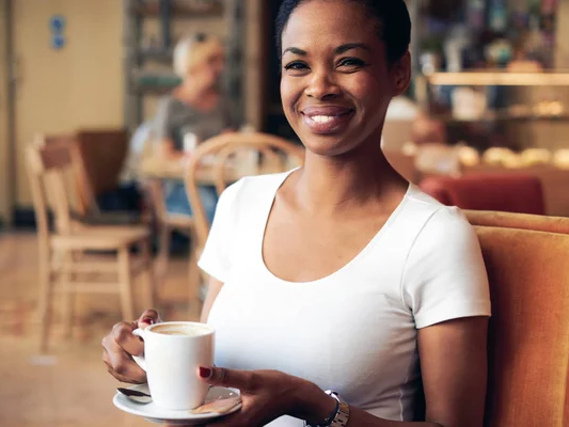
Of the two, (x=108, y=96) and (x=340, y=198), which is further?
(x=108, y=96)

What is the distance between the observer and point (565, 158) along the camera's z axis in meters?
4.47

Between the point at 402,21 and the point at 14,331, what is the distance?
368 cm

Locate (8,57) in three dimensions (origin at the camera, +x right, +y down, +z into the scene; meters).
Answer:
(-2.40, -1.36, 7.81)

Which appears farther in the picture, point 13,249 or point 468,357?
point 13,249

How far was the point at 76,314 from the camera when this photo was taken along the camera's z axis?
15.9 ft

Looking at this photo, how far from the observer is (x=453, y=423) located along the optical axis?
44.0 inches

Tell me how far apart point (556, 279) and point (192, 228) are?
13.0 ft

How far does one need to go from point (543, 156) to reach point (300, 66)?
350 cm

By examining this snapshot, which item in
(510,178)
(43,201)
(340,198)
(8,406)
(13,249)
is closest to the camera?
(340,198)

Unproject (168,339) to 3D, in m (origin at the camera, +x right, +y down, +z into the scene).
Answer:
(-0.13, 0.14, 1.02)

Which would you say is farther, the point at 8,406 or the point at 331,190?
the point at 8,406

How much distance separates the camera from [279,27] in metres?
1.25

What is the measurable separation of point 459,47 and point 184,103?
1662 millimetres

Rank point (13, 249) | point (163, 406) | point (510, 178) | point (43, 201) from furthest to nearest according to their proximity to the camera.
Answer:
point (13, 249)
point (43, 201)
point (510, 178)
point (163, 406)

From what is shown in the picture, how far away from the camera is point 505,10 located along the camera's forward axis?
19.3 feet

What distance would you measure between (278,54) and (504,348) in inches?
20.2

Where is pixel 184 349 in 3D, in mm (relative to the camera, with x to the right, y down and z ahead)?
(-113, 154, 1016)

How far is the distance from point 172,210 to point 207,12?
310 cm

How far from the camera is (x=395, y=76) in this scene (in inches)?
48.0

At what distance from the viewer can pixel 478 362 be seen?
1.12 metres

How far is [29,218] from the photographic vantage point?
25.8 feet

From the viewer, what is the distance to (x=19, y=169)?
25.9ft
